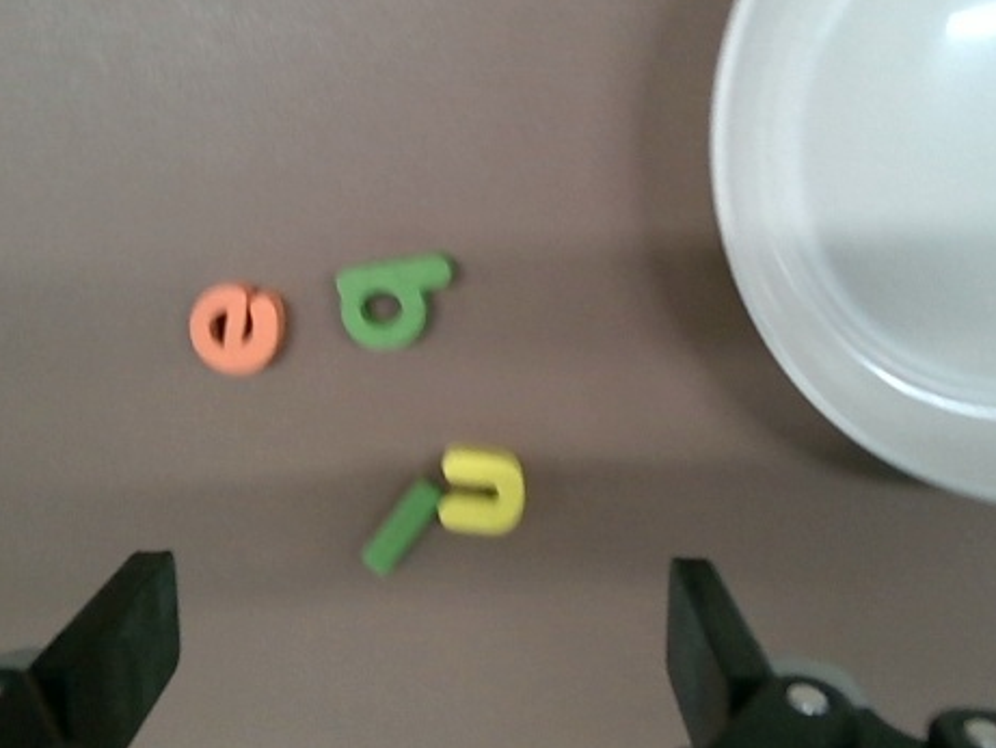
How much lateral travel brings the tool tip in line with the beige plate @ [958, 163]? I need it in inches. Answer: right: 5.5 in
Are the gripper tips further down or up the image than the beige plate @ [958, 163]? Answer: down
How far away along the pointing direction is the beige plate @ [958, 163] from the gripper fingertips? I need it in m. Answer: approx. 0.072 m
